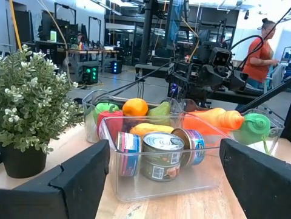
Along the tool axis, the can bin near [157, 159] sits beyond the tool tip by 17.7 cm.
In the gripper's frame, the can bin near [157, 159] sits relative to its pointing line, up or down, at 12.6 cm down.
